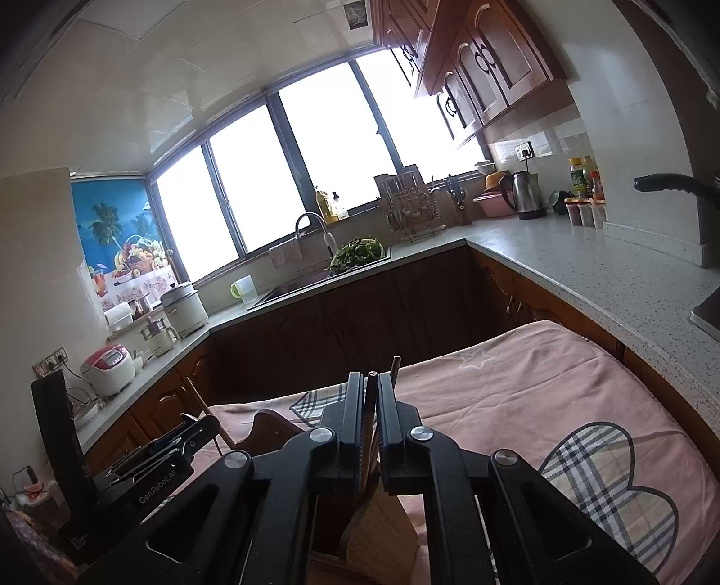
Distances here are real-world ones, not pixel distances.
Q: How much is the distance from point column 131, row 249 to point column 209, row 224? Roughly is fine.
A: 2 ft
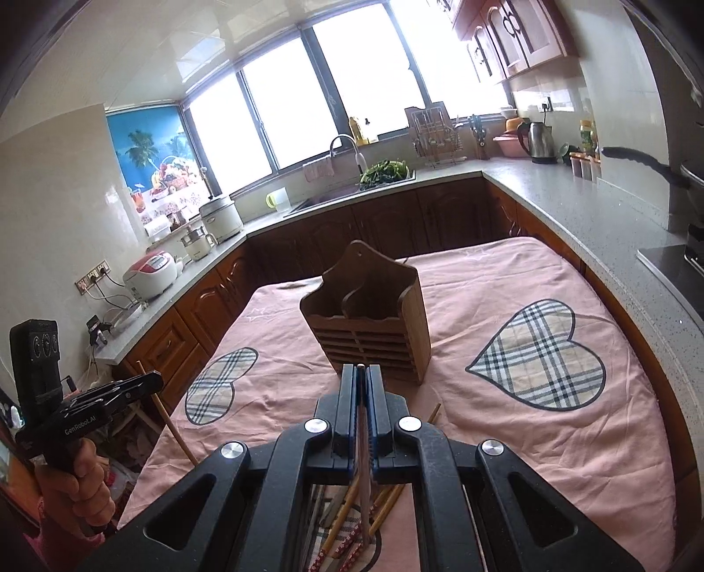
Q: How much is the distance from point column 405, row 245 to point column 295, row 172? Roughly is fine.
A: 3 ft
